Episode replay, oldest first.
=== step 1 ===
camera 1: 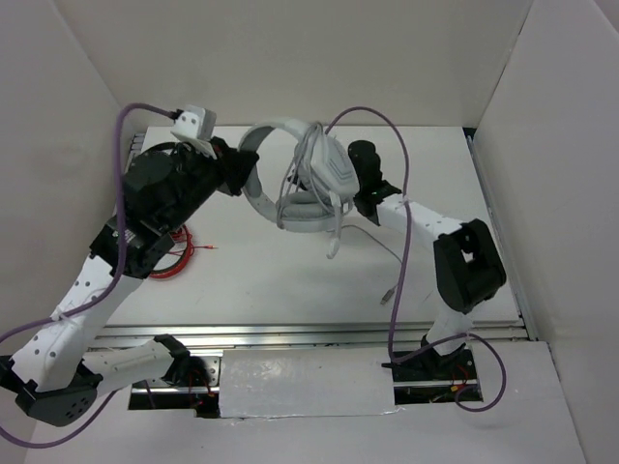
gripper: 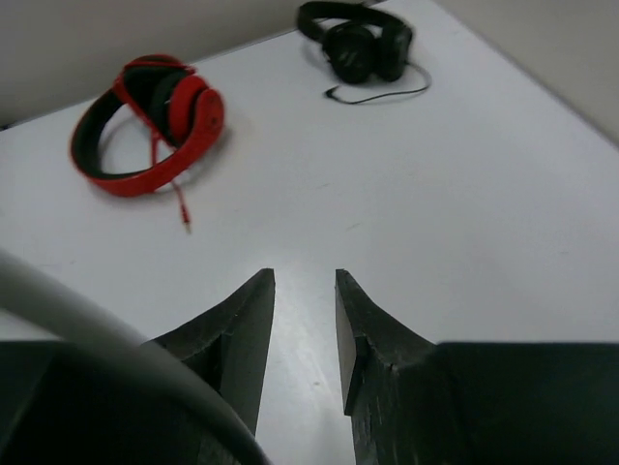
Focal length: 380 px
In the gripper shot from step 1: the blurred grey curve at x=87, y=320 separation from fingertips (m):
0.314
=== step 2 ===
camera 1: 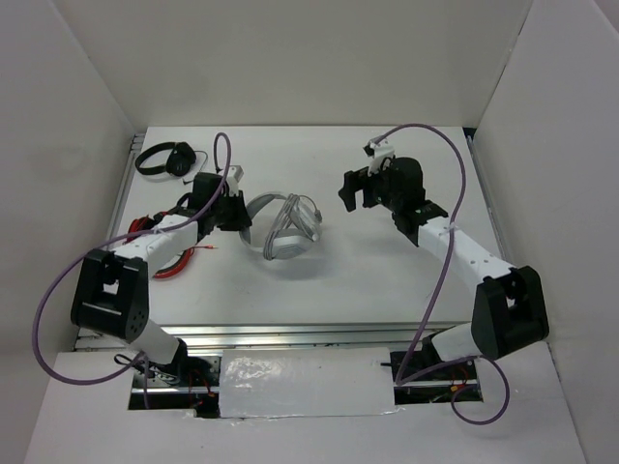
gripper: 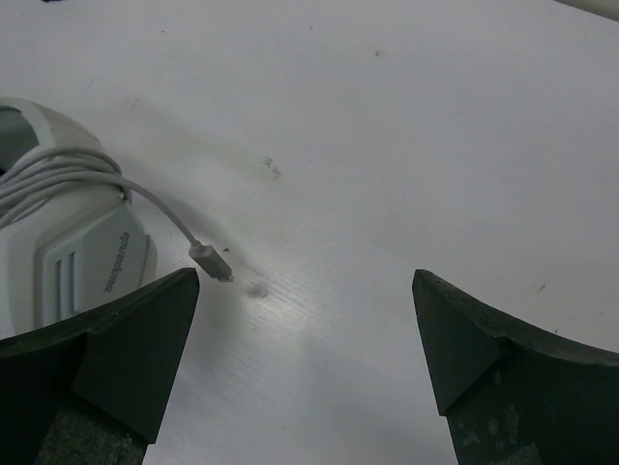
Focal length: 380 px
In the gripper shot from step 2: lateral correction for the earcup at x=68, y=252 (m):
left 0.124
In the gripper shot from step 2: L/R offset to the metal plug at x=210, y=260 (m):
left 0.083
